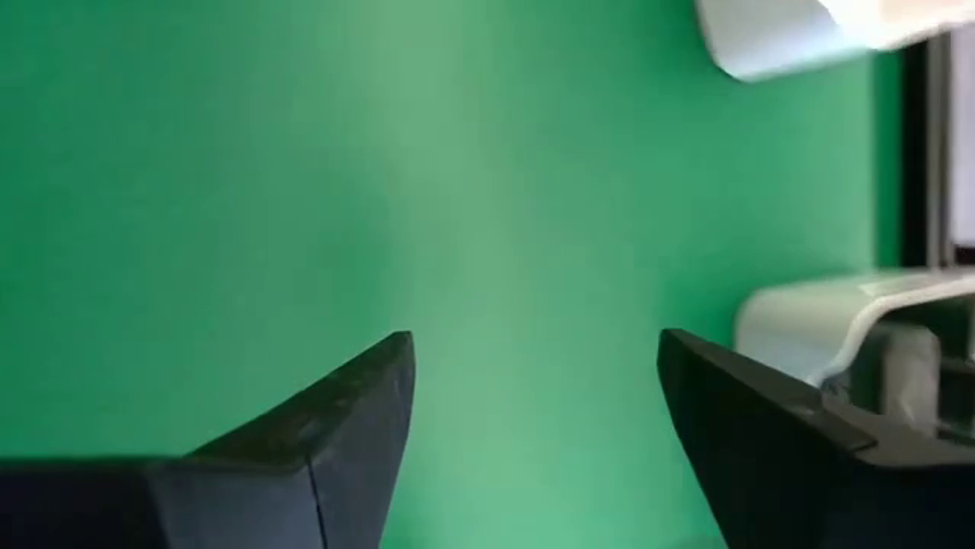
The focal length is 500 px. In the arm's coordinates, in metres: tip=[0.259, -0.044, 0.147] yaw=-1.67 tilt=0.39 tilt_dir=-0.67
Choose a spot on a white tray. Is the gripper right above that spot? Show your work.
White tray: at (808, 322)
Going straight down, the gripper lands at: (442, 302)
Error right in the image ≈ 0.174 m
Error up in the image ≈ -0.007 m
Image right, in the arm's axes = (cos(yaw), sin(yaw)) = (cos(-1.67), sin(-1.67)) = (-0.099, -0.995)
Image up, in the arm's axes = (-sin(yaw), cos(yaw)) = (0.995, -0.099)
Move = error right × image right + error up × image up = 0.174 × (-0.099, -0.995) + (-0.007) × (0.995, -0.099) = (-0.024, -0.172) m
Goal = tip + move = (0.259, -0.044) + (-0.024, -0.172) = (0.235, -0.216) m
Distance to move = √((-0.024)² + (-0.172)²) = 0.174 m
Lined up (within 0.02 m)? 0.174 ≥ 0.02, so no
